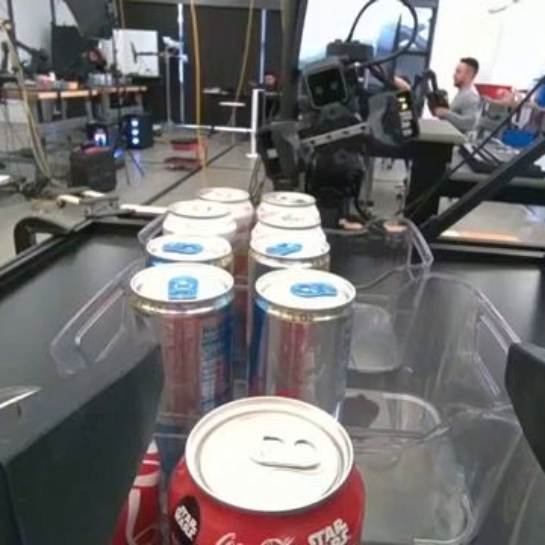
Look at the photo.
Tell me how the hand must move, in its own frame, to be at the red can @ (268, 483). [cm]

left by 2.0 cm, down by 5.1 cm and forward by 1.8 cm

The blue-bodied can @ (302, 311) within 5 cm of the fingers' ends?

no

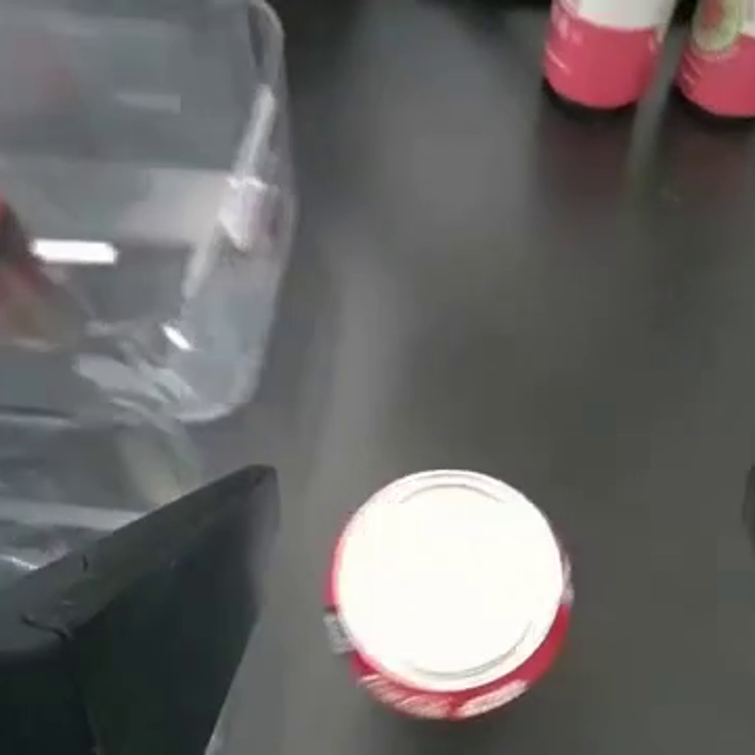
Tell me how the hand must move, in its own frame, to be at the red soda can @ (605, 34). [cm]

right by 7.0 cm, up by 10.9 cm and forward by 31.0 cm

